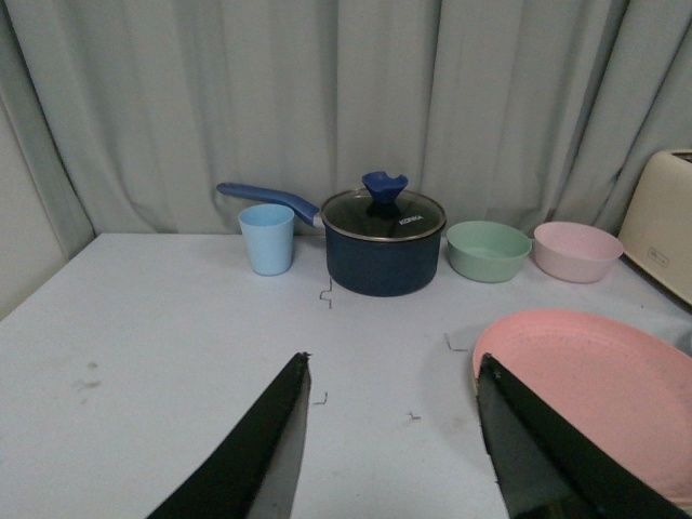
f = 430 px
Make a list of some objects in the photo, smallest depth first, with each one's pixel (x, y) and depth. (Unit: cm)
1. pink plate: [628, 390]; 41.9 cm
2. dark blue saucepan: [383, 238]; 52.3 cm
3. light blue cup: [267, 229]; 56.9 cm
4. beige toaster: [655, 234]; 58.8 cm
5. gray curtain: [524, 115]; 59.9 cm
6. pink bowl: [567, 251]; 66.5 cm
7. green bowl: [482, 251]; 66.5 cm

